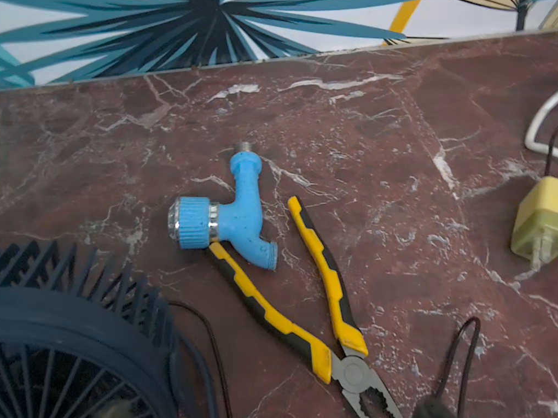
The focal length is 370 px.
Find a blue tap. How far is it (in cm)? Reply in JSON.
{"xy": [201, 222], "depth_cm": 27.2}
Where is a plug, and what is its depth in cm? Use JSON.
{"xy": [547, 211], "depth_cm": 25.2}
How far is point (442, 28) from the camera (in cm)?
43.4
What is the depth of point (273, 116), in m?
0.37
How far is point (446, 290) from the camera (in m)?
0.27
